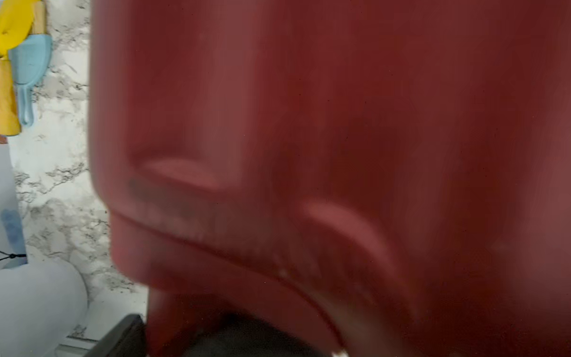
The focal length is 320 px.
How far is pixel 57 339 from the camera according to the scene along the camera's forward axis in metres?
0.41

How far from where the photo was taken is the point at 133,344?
0.09m

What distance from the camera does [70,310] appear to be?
0.41m

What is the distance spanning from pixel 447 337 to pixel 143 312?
1.336ft

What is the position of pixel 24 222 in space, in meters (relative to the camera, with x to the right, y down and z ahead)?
(-0.391, 0.060, 0.468)

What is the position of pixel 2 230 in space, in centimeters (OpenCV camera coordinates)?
(-45.4, 7.7, 50.0)

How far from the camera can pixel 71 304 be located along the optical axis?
1.368ft

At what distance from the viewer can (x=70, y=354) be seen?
1.528ft

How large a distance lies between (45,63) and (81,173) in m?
0.15

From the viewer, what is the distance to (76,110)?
402 millimetres

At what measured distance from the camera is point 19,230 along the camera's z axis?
0.50 meters

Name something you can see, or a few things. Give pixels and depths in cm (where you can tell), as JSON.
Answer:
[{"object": "zippers", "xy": [221, 250]}, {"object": "white pot", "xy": [38, 311], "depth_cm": 37.7}]

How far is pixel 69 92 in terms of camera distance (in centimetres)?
40.2

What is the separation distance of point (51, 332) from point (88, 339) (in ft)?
0.23
